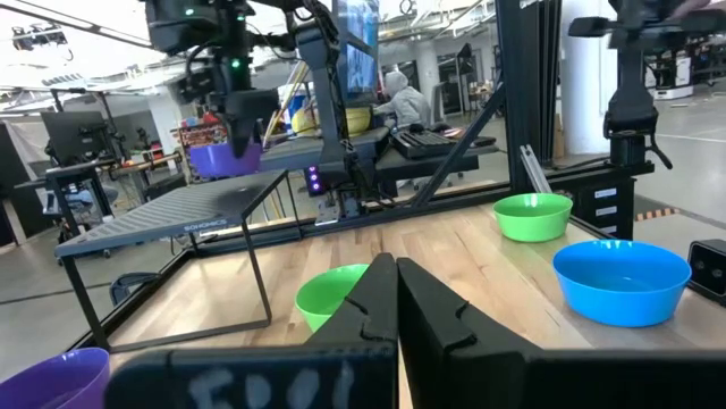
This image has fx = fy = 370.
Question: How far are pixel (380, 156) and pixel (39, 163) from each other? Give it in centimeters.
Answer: 440.2 cm

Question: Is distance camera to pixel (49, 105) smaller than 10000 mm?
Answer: Yes

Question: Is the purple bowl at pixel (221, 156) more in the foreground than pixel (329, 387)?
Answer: No

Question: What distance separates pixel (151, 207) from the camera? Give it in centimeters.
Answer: 57.5 cm

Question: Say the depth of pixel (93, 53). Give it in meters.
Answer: 4.021 m

